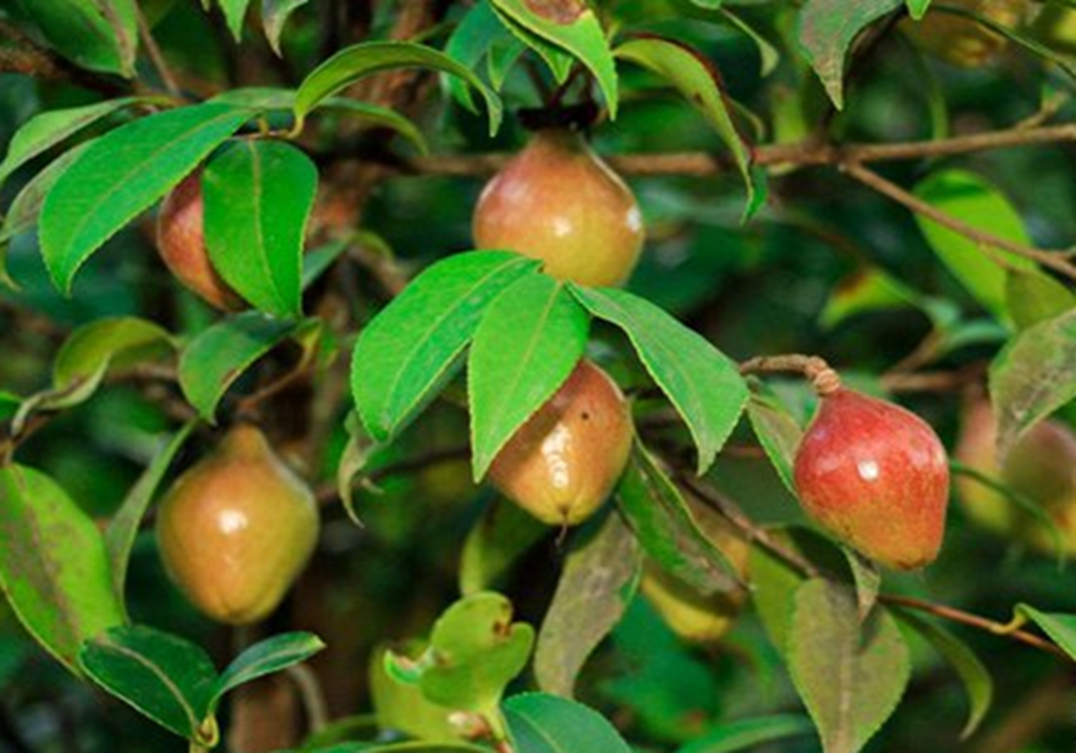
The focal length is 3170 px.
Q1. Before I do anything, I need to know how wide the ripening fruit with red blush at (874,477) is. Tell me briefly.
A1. About 1 in.

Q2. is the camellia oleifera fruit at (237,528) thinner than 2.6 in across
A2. Yes

